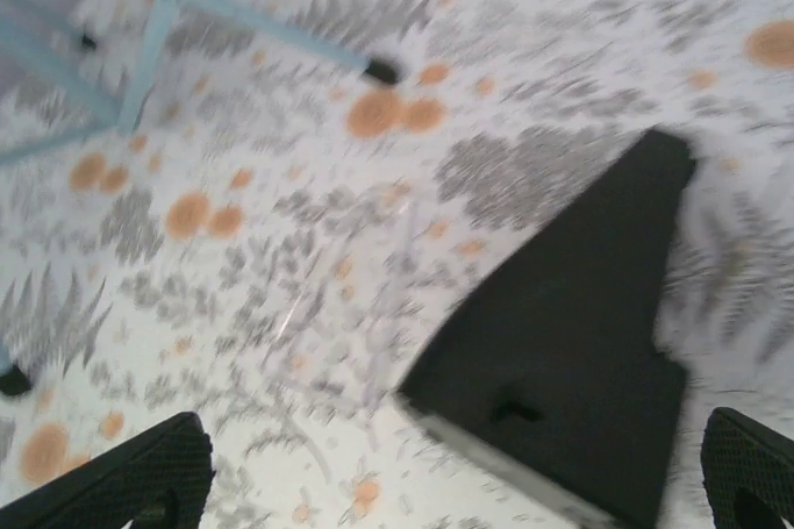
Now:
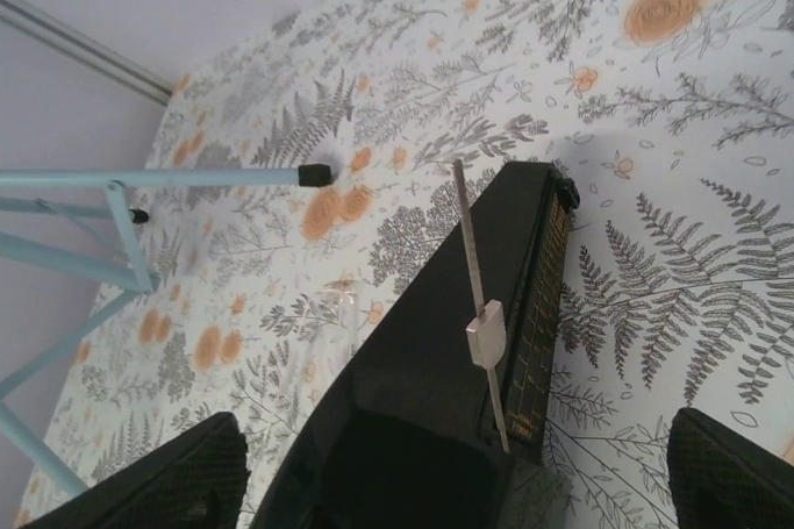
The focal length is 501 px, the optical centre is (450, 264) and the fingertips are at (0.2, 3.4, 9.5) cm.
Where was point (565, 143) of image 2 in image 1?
[673, 128]
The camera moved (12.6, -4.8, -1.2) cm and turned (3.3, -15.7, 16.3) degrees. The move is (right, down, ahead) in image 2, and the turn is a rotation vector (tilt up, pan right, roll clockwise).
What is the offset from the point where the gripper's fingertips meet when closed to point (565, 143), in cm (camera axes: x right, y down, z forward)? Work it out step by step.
In image 1: (673, 128)
Lens distortion: small
Corrected for the turn = (673, 128) rotated by (-3.3, 15.7, -16.3) degrees = (802, 52)
Shift in x = 802 - 565 = 237 px
Pixels from centre = 802 - 450 = 352 px
Depth = (focal length * move right - pixels from centre * move ahead) / shift = (501 * 12.6 - 352 * (-1.2)) / 237 = (6312.6 - (-422.4)) / 237 = 6735 / 237 = 28.4 cm
Right of the camera = (x - centre x) * depth / focal length = (565 - 450) * 28.4 / 501 = 6.5 cm
Down from the camera = (y - centre y) * depth / focal length = (143 - 264) * 28.4 / 501 = -6.9 cm
From the fingertips = (right, down, depth) - fingertips = (6.5, -6.9, 28.4) - (0.2, 3.4, 9.5) = (6.3, -10.3, 18.9) cm
Between the fingers? no
